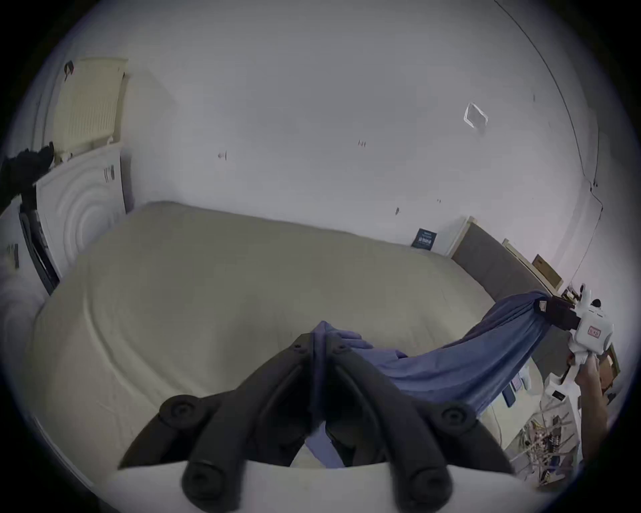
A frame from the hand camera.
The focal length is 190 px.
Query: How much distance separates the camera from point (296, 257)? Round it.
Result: 70 cm
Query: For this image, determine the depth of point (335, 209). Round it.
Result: 98 cm
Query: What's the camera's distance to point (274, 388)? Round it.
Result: 6 cm
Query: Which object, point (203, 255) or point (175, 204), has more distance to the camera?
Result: Point (175, 204)
